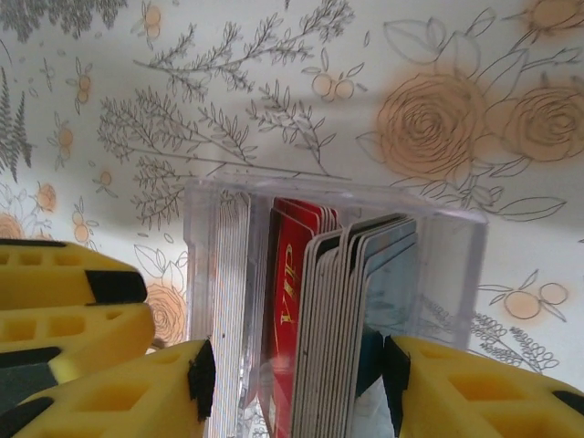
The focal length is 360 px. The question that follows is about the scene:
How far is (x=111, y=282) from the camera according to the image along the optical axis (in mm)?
145

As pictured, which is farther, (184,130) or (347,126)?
(184,130)

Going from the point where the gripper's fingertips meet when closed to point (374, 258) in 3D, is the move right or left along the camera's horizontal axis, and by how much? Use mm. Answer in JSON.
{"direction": "right", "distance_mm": 17}

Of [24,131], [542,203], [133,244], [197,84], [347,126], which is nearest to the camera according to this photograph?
[542,203]

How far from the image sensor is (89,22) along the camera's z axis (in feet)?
0.67

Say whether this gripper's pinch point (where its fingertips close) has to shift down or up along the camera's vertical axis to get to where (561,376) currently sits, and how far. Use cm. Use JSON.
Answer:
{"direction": "down", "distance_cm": 2.3}

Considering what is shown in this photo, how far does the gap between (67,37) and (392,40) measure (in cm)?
19.5

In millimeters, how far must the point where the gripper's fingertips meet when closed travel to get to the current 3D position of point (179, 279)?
123

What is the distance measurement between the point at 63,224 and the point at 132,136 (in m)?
0.08

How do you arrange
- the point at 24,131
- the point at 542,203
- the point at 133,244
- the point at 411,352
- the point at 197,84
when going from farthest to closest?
the point at 24,131
the point at 133,244
the point at 197,84
the point at 542,203
the point at 411,352

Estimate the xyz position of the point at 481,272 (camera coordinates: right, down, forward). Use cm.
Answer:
(7.3, 2.1, 13.8)

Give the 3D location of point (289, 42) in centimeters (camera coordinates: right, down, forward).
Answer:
(-0.2, -7.9, 16.0)

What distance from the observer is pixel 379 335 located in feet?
0.30

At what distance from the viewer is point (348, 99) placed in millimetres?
152

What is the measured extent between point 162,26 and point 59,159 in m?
0.11

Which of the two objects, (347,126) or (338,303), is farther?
(347,126)

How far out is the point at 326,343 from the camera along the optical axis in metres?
0.08

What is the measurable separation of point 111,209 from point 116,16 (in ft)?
0.36

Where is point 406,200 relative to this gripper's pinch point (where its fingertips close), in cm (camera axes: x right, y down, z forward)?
(4.5, -4.3, 5.4)

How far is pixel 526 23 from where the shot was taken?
12.5 cm

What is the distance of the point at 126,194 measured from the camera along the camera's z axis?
0.21 metres

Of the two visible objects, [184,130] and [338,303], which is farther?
[184,130]

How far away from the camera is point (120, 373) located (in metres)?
0.07

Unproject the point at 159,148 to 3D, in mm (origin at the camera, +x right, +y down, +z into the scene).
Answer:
(-74, -38, 194)

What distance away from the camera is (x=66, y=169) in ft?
0.74

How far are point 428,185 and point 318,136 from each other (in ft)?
0.17

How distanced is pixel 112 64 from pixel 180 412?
20.1 centimetres
